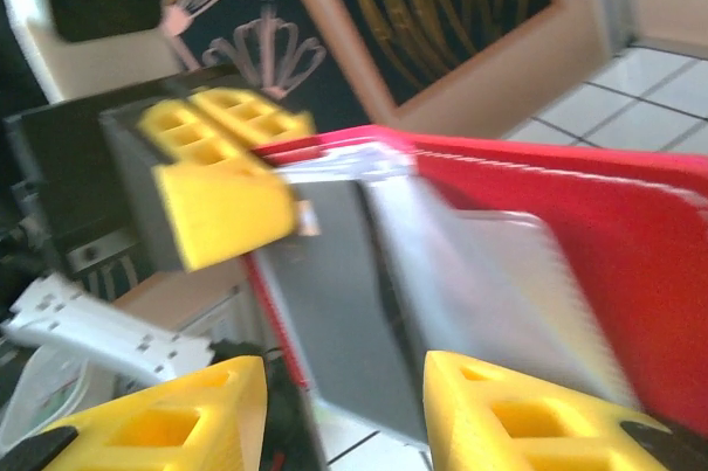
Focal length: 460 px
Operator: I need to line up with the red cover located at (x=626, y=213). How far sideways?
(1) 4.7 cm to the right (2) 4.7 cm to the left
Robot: 1
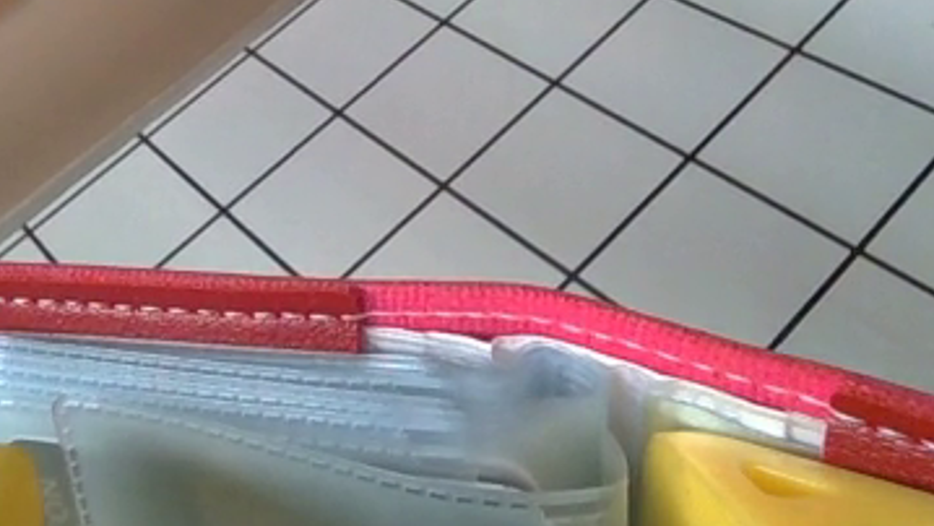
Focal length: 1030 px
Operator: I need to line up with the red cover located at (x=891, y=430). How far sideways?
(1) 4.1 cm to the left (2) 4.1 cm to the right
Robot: 2
